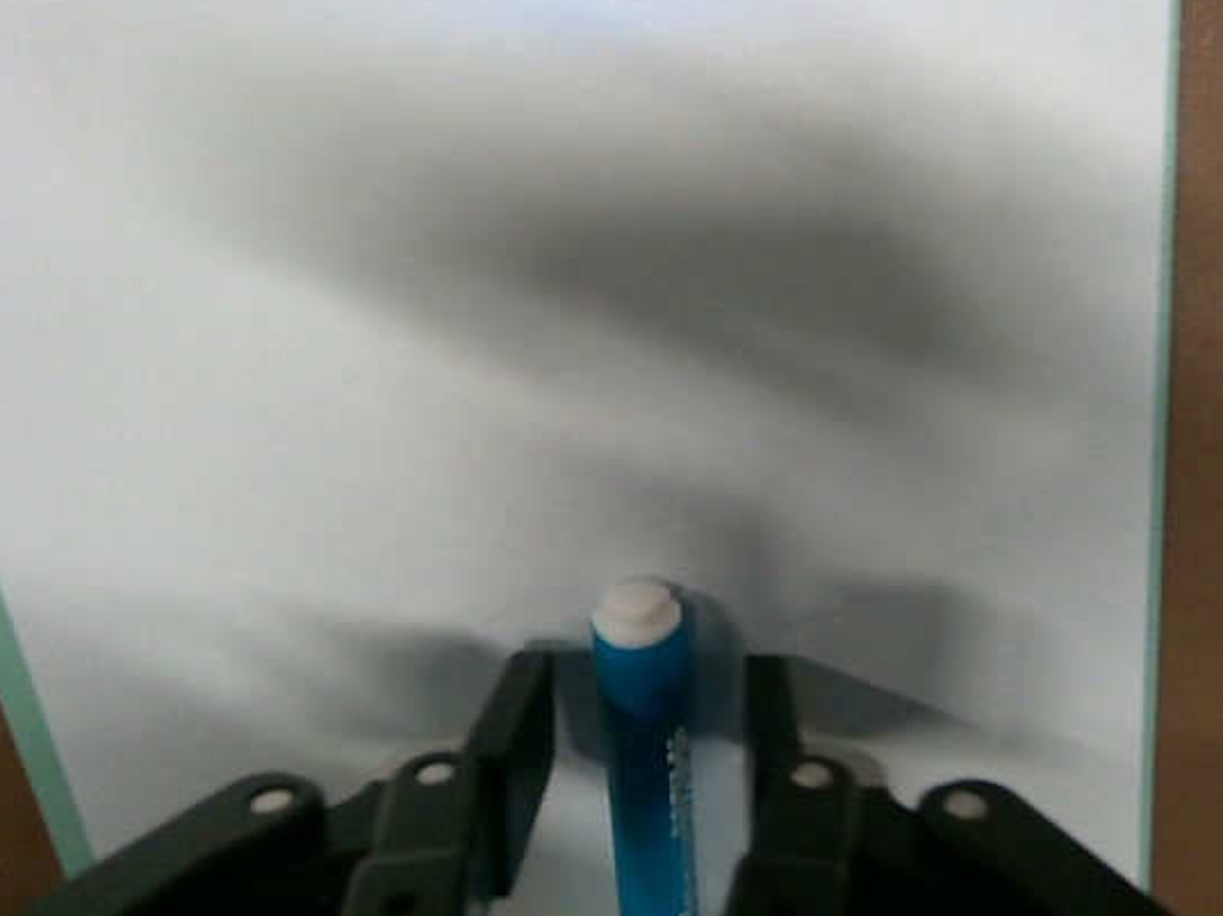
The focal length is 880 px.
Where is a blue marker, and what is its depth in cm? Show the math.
Location: (643, 641)
Endpoints: (609, 758), (689, 754)
Apparent span = √((689 - 609)² + (758 - 754)²) = 80 px
Real span ≈ 1.4 cm
Distance = focal length · real span / apparent span = 880 · 1.4 / 80 = 15.4 cm
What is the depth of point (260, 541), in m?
0.160
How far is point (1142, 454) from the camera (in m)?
0.144
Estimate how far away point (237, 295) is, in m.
0.147
